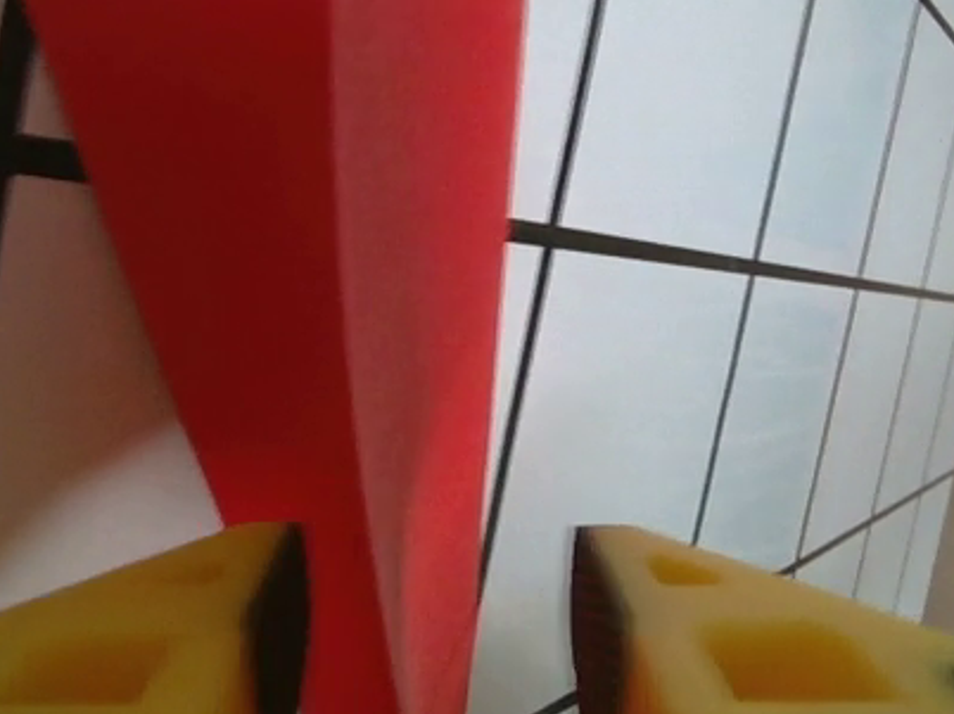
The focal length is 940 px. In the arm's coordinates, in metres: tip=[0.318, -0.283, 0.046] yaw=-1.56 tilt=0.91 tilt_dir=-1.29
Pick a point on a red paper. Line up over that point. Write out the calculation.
Red paper: pixel (295, 134)
Where the gripper would land: (232, 465)
Gap right in the image ≈ 0.006 m
Gap up in the image ≈ 0.041 m
Image right, in the arm's axes = (cos(yaw), sin(yaw)) = (cos(-1.56), sin(-1.56)) = (0.011, -1.000)
Image up, in the arm's axes = (-sin(yaw), cos(yaw)) = (1.000, 0.011)
Move = gap right · image right + gap up · image up = 0.006 · (0.011, -1.000) + 0.041 · (1.000, 0.011) = (0.041, -0.006) m
Goal = tip + move = (0.318, -0.283) + (0.041, -0.006) = (0.359, -0.289) m
Length of the move = √(0.041² + (-0.006)²) = 0.041 m
Lined up already (within 0.02 m)? 0.041 ≥ 0.02, so no
